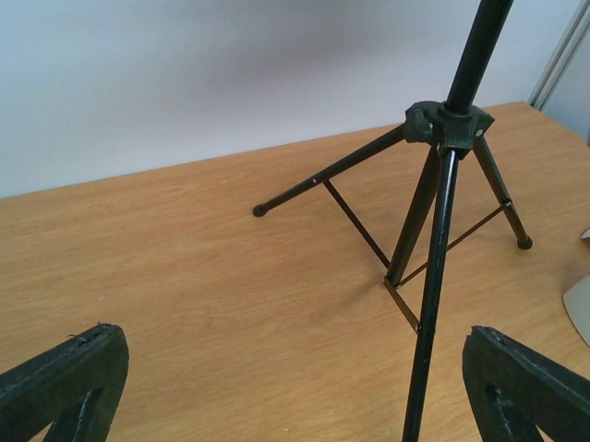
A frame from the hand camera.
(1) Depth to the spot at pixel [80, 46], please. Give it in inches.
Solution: approximately 18.1 inches
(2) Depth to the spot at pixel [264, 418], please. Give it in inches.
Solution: approximately 14.2 inches
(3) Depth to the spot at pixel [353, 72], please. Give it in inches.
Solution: approximately 24.7 inches
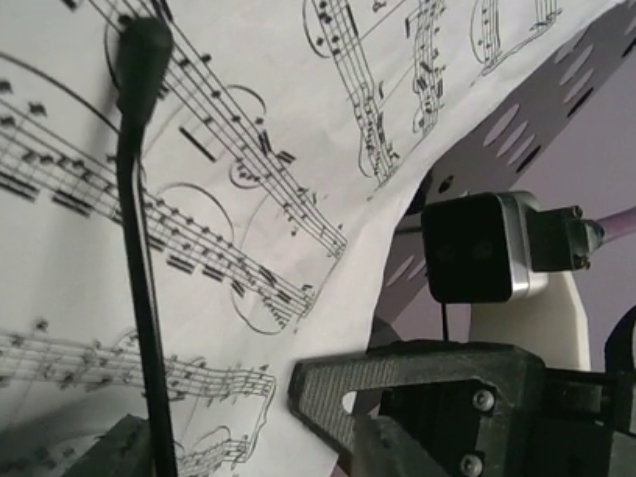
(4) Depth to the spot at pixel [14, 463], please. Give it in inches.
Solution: approximately 3.3 inches
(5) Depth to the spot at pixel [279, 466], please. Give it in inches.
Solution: approximately 7.1 inches
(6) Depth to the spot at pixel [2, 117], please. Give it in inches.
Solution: approximately 2.4 inches
